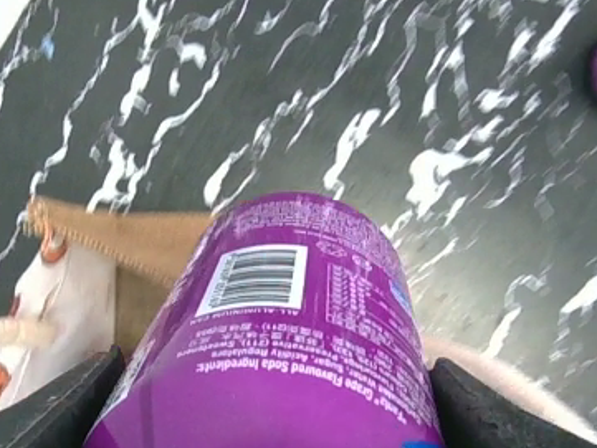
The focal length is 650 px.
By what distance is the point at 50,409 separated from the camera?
0.328 feet

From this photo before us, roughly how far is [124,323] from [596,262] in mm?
293

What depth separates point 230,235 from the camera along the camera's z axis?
0.153 m

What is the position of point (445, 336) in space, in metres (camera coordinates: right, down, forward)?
(0.091, 0.070, 0.398)

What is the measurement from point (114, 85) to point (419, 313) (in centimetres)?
22.7

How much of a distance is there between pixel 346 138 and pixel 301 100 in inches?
1.38

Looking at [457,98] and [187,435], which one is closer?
[187,435]

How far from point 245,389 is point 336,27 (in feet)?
1.114

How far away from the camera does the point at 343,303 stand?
0.121 m

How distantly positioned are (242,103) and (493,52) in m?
0.158

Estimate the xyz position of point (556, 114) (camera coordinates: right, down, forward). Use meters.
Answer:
(0.160, -0.067, 0.413)

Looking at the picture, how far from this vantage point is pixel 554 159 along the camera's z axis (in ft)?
1.349

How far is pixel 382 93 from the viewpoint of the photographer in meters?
0.402

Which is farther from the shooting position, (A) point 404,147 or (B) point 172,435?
(A) point 404,147

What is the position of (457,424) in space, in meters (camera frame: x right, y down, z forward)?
(0.027, 0.034, 0.108)

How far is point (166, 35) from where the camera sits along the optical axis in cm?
39.0

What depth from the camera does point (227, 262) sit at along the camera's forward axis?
0.138 meters

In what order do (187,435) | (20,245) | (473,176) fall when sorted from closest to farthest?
1. (187,435)
2. (20,245)
3. (473,176)

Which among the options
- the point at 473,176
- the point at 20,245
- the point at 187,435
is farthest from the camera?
the point at 473,176

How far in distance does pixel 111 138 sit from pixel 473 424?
1.066 ft

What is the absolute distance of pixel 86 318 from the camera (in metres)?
0.315

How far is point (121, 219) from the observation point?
0.350 meters

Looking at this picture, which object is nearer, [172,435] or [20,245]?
[172,435]
